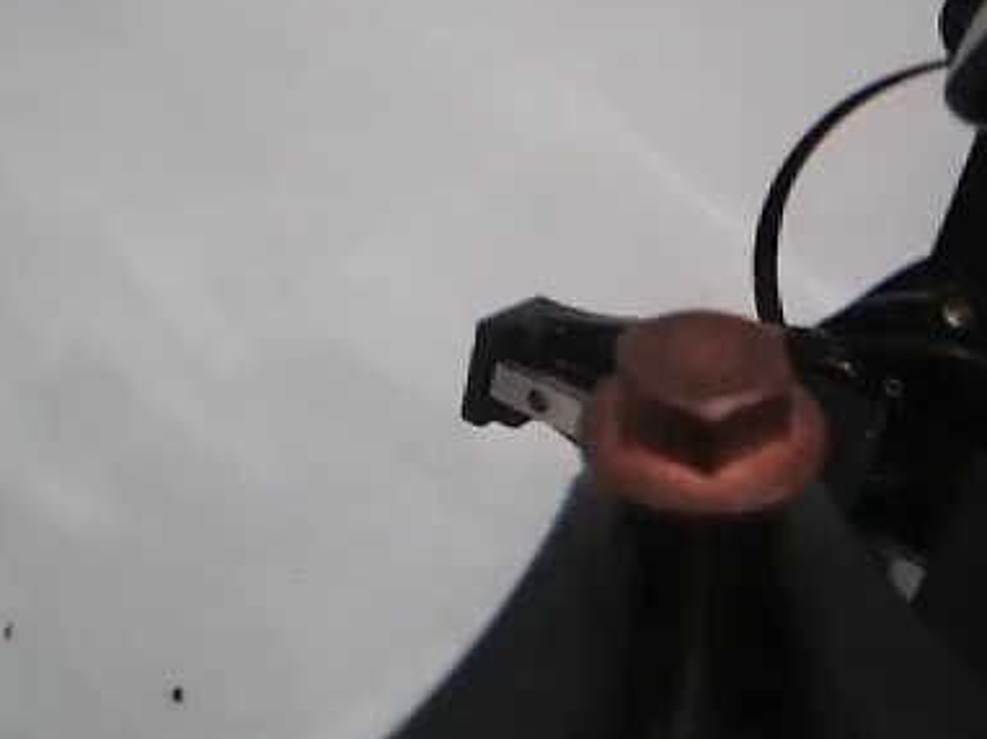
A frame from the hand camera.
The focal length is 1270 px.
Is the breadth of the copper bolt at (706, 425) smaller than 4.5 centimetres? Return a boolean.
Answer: true
